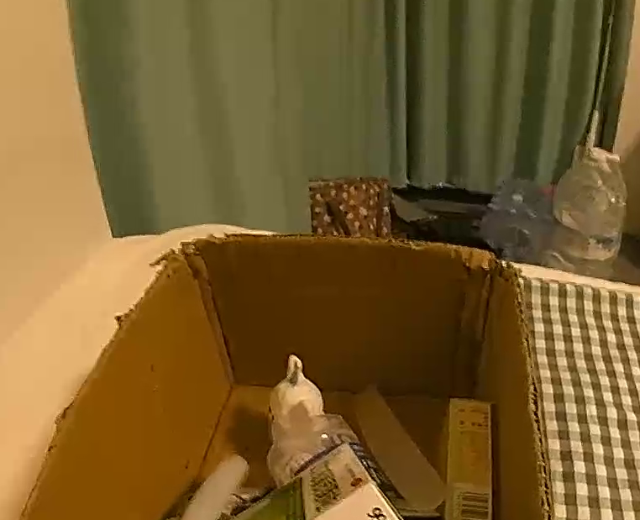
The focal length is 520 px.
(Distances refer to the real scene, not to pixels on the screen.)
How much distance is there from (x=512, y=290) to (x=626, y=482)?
184mm

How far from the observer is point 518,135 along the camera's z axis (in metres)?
1.993

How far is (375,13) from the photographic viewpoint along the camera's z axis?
5.907 ft

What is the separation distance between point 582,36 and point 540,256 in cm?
93.2

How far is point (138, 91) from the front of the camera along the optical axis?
752mm

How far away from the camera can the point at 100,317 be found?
52.0cm

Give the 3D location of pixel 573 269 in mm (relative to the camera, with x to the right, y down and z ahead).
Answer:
(810, 2, 1536)

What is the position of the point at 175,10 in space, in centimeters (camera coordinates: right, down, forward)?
(-25.4, -43.5, 78.9)

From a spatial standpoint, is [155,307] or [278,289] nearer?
[155,307]

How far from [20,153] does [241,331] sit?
1.129ft

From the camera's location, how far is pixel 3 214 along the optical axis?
0.482 m

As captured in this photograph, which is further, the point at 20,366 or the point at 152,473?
the point at 20,366

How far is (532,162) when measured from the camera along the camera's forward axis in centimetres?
199.3

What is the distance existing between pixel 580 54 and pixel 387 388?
187.4cm

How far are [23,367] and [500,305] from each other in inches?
17.97

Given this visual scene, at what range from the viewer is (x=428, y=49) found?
192.1 cm

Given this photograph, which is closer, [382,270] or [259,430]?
[382,270]

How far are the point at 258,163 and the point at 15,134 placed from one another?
67.3cm

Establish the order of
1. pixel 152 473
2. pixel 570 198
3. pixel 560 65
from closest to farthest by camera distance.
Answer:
pixel 152 473
pixel 570 198
pixel 560 65

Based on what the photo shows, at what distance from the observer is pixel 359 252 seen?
33.1 cm

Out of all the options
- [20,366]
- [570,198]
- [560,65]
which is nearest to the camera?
[20,366]

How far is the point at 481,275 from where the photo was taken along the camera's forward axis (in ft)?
1.028

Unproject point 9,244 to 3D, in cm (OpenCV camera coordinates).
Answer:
(-34.0, -3.7, 49.5)
